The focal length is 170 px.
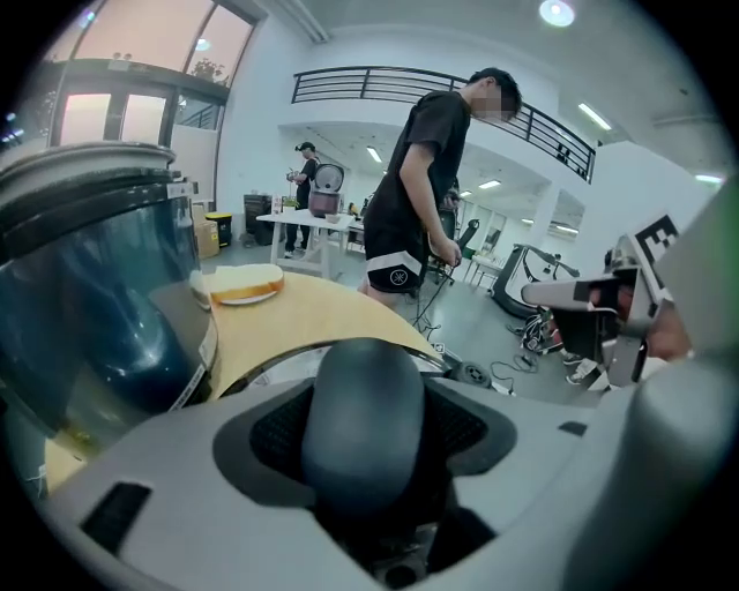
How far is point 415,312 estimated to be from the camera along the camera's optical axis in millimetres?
1749

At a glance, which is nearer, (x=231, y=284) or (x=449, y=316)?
(x=231, y=284)

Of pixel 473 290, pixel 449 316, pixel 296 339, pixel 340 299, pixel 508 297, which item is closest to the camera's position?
pixel 296 339

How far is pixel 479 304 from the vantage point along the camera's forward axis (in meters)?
2.33

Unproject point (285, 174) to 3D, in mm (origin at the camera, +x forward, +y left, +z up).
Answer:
(3276, 1869, 2729)

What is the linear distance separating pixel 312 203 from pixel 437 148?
1.03m

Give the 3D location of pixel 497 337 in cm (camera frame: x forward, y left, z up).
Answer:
(163.5, -141.6, -47.2)

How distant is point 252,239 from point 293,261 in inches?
81.06

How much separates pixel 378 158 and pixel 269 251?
3.77m

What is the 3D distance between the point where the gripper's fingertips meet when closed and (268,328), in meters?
0.20

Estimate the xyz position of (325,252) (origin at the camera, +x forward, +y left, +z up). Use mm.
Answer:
(1155, 296, 293)

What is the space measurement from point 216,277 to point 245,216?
9.764 feet

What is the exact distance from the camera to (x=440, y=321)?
171.8 centimetres

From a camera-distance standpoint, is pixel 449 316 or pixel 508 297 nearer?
pixel 449 316

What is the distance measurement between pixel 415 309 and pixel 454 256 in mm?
1262

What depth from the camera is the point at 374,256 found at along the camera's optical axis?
669 millimetres

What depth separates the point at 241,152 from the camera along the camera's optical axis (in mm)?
2096

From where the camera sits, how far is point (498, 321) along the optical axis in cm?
197.0

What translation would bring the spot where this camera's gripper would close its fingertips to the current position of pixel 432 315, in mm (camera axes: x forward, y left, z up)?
(1668, -672, -168)

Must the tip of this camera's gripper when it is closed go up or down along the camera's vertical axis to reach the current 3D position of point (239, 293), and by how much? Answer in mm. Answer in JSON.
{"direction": "up", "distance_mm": 55}

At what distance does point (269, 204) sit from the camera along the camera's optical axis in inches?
94.86

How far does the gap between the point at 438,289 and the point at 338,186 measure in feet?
6.30

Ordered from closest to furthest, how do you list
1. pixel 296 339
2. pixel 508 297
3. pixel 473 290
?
pixel 296 339, pixel 508 297, pixel 473 290

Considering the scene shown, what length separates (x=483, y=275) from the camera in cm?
297.8

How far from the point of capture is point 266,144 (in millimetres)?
2443

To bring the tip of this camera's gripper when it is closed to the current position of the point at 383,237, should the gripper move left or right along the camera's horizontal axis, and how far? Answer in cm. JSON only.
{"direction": "right", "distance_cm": 4.9}
